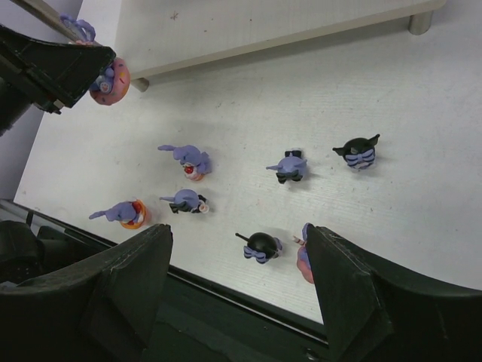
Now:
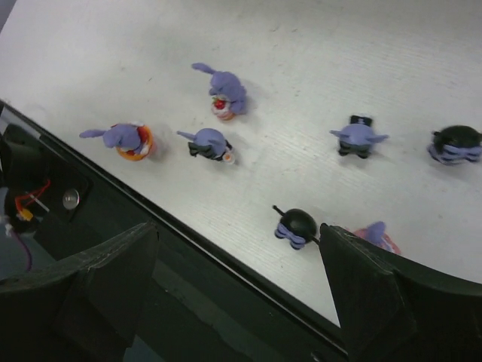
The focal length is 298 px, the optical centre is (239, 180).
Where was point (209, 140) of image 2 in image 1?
[183, 198]
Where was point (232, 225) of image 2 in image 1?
[220, 261]
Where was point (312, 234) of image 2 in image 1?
[272, 249]
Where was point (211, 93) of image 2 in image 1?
[181, 163]
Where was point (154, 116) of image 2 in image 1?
[146, 192]
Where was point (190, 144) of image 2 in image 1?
[170, 204]
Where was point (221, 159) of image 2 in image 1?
[198, 210]
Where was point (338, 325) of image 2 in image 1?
[320, 322]
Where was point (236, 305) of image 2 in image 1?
[236, 328]
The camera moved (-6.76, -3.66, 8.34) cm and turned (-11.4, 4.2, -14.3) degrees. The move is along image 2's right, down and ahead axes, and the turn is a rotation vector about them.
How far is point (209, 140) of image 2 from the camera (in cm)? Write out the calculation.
In image 1: (183, 198)
Lens distortion: small
Without the rotation = (183, 198) rotated by (11.4, -4.2, 14.3) degrees = (164, 121)
Disparity in x = 164 − 209 = -45 px
Pixels from centre = 164 − 239 = -75 px
Depth = (focal length × move right − pixels from centre × move ahead) / disparity = (298 × (-6.76) − (-75) × 8.34) / (-45) = (-2014.48 − (-625.5)) / (-45) = -1388.98 / (-45) = 30.9 cm
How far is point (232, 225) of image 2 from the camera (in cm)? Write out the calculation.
In image 1: (220, 261)
Lens distortion: small
Without the rotation = (220, 261) rotated by (11.4, -4.2, 14.3) degrees = (187, 191)
Disparity in x = 187 − 232 = -45 px
Pixels from centre = 187 − 239 = -52 px
Depth = (focal length × move right − pixels from centre × move ahead) / disparity = (298 × (-6.76) − (-52) × 8.34) / (-45) = (-2014.48 − (-433.68)) / (-45) = -1580.8 / (-45) = 35.1 cm
